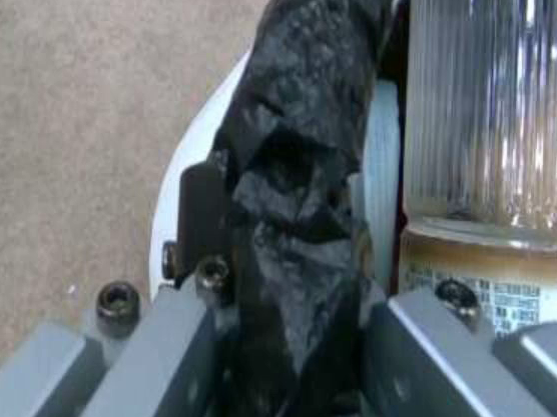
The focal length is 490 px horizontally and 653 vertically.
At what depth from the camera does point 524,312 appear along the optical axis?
5.55 inches

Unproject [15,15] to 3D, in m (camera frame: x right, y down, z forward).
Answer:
(-0.294, -0.162, 0.503)

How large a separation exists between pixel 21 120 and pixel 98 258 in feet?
0.450

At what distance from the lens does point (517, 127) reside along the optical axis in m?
0.143

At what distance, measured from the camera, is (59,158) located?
0.470m

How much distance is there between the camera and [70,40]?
0.522 meters

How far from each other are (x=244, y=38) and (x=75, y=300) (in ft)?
1.118

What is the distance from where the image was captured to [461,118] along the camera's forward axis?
0.148m

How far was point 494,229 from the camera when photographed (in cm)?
14.5

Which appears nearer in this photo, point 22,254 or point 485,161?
point 485,161

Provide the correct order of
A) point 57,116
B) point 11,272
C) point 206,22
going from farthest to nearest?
point 206,22 > point 57,116 > point 11,272

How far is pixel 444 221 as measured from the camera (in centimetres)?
15.0

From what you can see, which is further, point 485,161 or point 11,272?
point 11,272

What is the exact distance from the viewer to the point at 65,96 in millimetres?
496

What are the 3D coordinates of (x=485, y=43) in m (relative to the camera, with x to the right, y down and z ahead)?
(0.058, -0.035, 0.145)

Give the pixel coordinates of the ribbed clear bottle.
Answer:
[502,59]

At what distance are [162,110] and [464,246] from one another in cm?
44.8

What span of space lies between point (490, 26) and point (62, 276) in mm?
396
